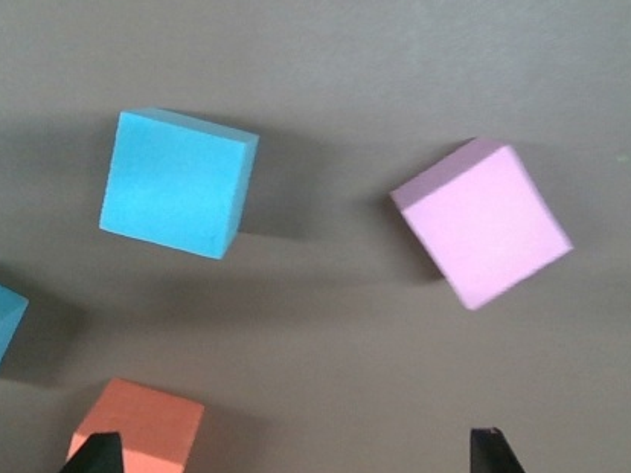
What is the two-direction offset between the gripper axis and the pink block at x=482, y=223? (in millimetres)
The gripper should go 81 mm right and 45 mm up.
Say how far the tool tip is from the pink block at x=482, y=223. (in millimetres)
154 mm from the fingertips.
